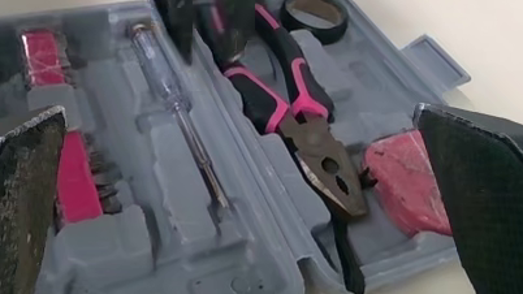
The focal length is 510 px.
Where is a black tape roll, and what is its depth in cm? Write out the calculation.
Pixel: (312, 12)
Opposite edges: (283, 1), (346, 28)
Size in pixels = √((346 - 283)² + (28 - 1)²) = 69 px
True size ≈ 4.4 cm
Depth = focal length · true size / size in pixels = 510 · 4.4 / 69 = 32.5 cm
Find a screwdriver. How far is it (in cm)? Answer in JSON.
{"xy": [172, 99], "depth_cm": 26.6}
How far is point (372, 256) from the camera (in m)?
0.217
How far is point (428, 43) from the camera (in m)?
0.300
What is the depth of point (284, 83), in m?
0.288
